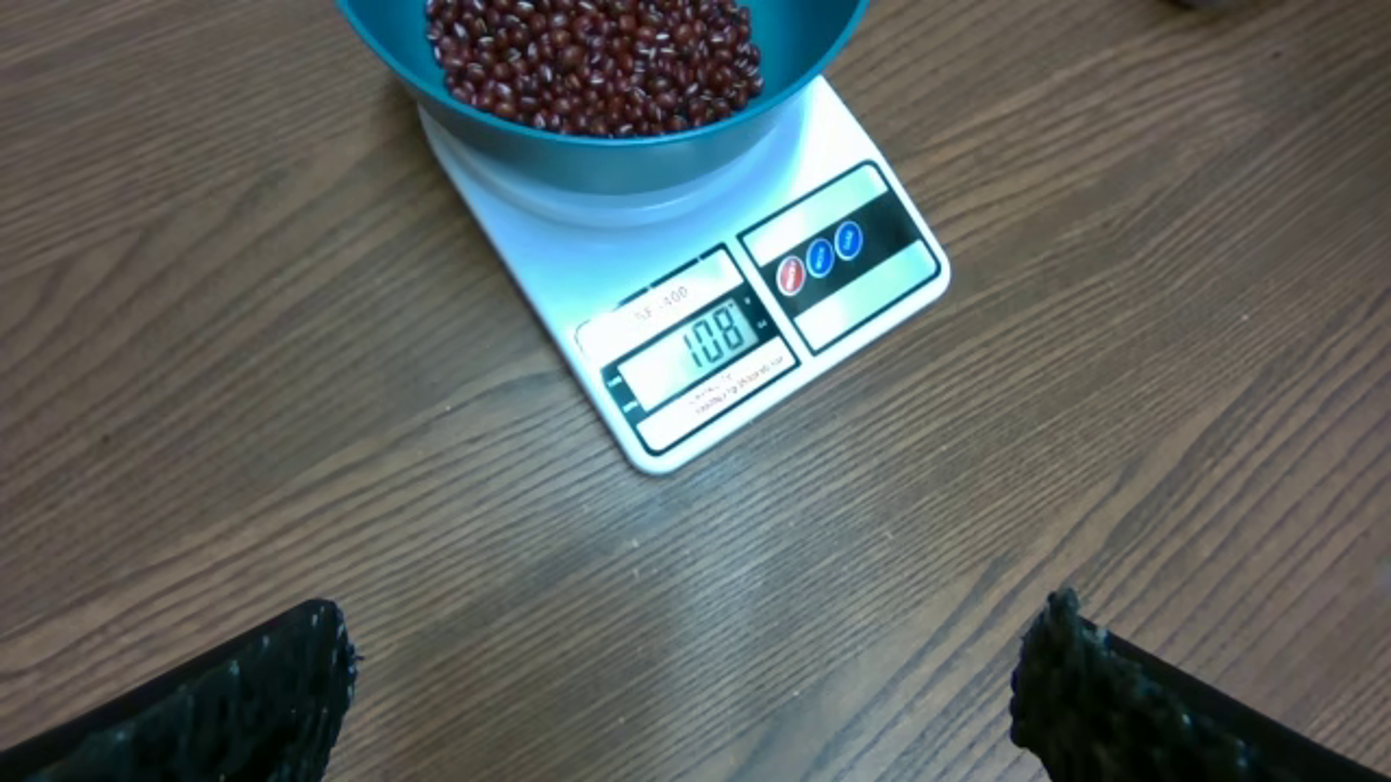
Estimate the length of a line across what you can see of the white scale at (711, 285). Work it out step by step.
True size ≈ 15.1 cm
Opposite edges: (532, 302), (844, 105)
Apparent size = √((844 − 532)² + (302 − 105)²) = 369 px
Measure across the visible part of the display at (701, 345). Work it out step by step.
True size ≈ 5.0 cm
Opposite edges: (634, 388), (746, 318)
Apparent size = √((746 − 634)² + (388 − 318)²) = 132 px
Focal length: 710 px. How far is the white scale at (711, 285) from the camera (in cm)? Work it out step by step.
Depth = focal length × true size ÷ apparent size = 710 × 15.1 ÷ 369 = 29.1 cm
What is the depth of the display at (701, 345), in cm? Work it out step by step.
Depth = focal length × true size ÷ apparent size = 710 × 5.0 ÷ 132 = 26.9 cm
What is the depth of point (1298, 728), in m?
0.276
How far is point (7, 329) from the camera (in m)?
0.258
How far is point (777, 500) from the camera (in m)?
0.272
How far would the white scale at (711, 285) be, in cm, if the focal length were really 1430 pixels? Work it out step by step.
Depth = focal length × true size ÷ apparent size = 1430 × 15.1 ÷ 369 = 58.5 cm
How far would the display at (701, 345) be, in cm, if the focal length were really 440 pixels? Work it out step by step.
Depth = focal length × true size ÷ apparent size = 440 × 5.0 ÷ 132 = 16.7 cm
